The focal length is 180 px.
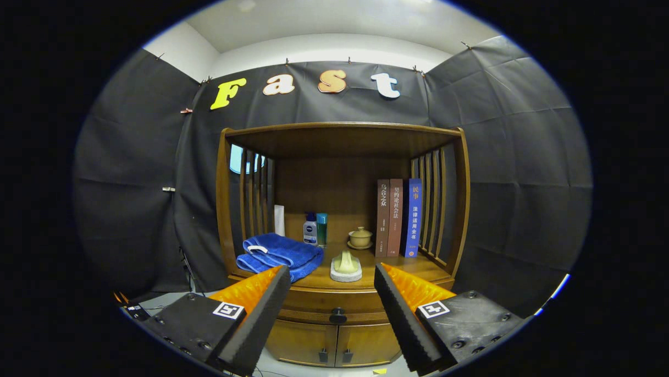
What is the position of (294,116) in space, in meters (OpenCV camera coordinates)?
(-0.255, -0.531, 1.050)

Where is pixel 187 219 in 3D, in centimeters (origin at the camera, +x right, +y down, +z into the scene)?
(-103.7, 23.6, 94.0)

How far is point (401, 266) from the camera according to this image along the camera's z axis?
421 mm

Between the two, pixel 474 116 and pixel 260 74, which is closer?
pixel 474 116

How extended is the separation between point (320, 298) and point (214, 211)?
1011 mm

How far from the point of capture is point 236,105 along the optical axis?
3.409ft

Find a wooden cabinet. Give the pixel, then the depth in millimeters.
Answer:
(341,209), 664 millimeters

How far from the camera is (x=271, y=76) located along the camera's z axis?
3.561 ft

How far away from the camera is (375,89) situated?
3.554ft

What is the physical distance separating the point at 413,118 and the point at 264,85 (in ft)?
3.657

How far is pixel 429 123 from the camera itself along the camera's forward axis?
1067mm

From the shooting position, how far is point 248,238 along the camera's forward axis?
44.1 centimetres

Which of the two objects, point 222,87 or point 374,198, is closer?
point 374,198

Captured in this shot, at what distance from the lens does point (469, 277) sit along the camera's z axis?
65.4 centimetres

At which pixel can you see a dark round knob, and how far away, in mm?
(337,316), 296 mm

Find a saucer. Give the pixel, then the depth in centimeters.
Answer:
(359,246), 56.3 centimeters

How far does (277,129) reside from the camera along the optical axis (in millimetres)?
337

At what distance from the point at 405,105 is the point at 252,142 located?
1.108 meters

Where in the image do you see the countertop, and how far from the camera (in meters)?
(412, 267), 0.401 meters

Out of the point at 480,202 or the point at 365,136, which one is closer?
the point at 365,136

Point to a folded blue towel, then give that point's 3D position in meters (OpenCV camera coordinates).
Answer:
[280, 255], at (-0.126, 0.178, 0.379)

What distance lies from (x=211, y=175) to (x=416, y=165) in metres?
1.166
